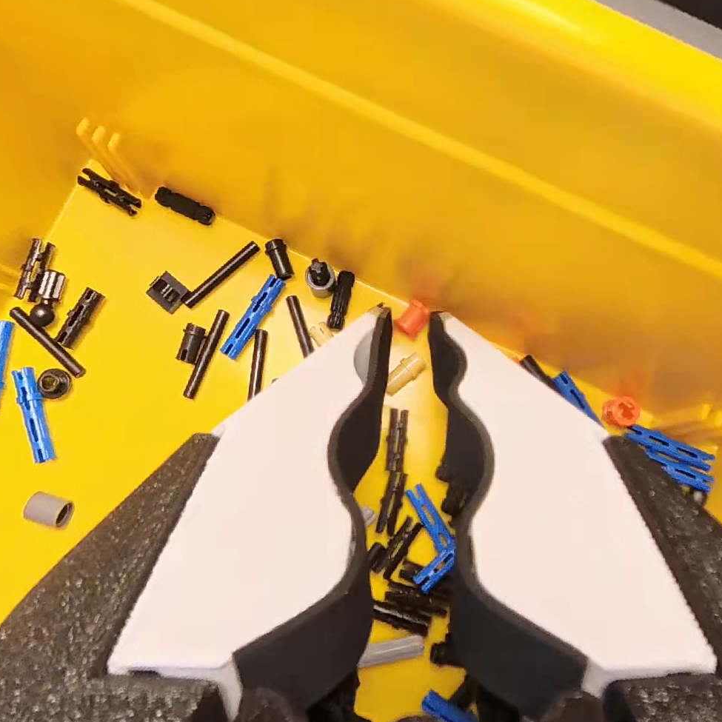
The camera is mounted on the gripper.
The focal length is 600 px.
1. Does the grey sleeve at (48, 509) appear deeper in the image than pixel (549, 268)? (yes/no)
Yes
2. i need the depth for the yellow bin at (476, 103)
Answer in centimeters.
7.5
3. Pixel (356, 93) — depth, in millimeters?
86
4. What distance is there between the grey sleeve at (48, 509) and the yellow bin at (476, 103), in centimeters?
13.2
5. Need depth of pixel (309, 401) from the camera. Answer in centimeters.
10.5
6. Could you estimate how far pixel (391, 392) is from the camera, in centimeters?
15.3
